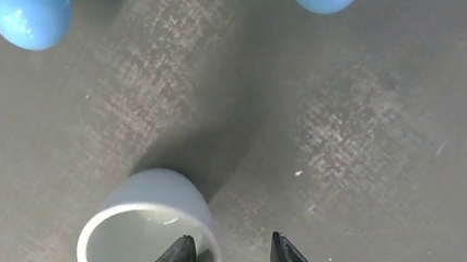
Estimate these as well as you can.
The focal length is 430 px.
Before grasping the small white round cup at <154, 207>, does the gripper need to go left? Yes.
